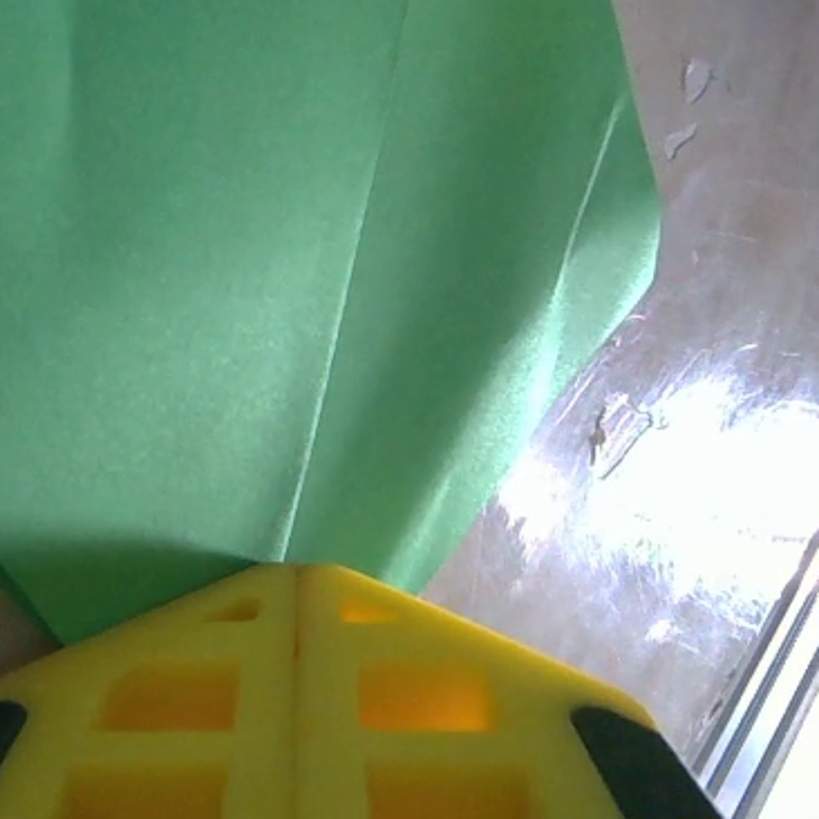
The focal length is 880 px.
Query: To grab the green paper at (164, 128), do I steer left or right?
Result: Left.
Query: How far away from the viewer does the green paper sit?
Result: 7.5 centimetres.
